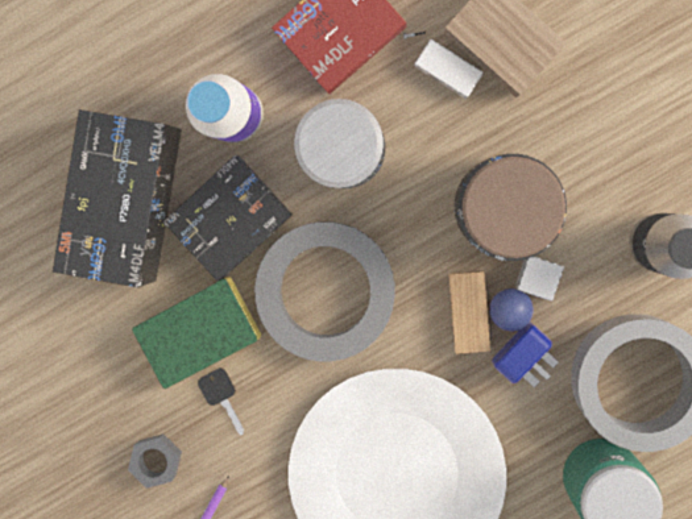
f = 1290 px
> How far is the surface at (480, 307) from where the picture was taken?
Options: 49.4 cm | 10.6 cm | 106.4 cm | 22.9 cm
106.4 cm
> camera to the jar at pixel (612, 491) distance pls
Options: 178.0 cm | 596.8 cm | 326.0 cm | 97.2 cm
97.2 cm
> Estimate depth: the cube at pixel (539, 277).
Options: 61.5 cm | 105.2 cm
105.2 cm
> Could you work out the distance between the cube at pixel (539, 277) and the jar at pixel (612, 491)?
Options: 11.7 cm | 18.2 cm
18.2 cm
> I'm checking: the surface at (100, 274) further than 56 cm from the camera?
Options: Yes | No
Yes
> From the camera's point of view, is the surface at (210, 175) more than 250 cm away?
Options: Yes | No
No
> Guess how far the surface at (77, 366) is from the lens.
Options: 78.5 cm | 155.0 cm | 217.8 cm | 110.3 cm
110.3 cm
